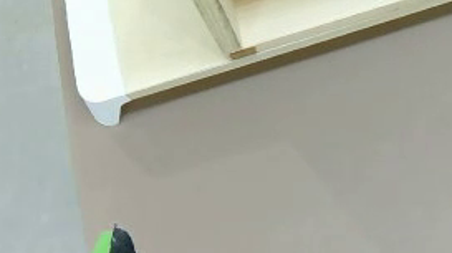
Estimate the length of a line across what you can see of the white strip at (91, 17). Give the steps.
True size ≈ 3.7 cm
Edges: (68, 22), (109, 14)
Size in the image = sqrt((109 - 68)^2 + (22 - 14)^2) = 42 px
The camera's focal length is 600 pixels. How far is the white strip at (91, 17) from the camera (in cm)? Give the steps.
Distance = focal length * true size / size in the image = 600 * 3.7 / 42 = 52.9 cm
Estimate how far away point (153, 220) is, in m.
0.488
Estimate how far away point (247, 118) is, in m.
0.506
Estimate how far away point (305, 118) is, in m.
0.498
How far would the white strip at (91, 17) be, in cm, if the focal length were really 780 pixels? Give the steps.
Distance = focal length * true size / size in the image = 780 * 3.7 / 42 = 68.7 cm
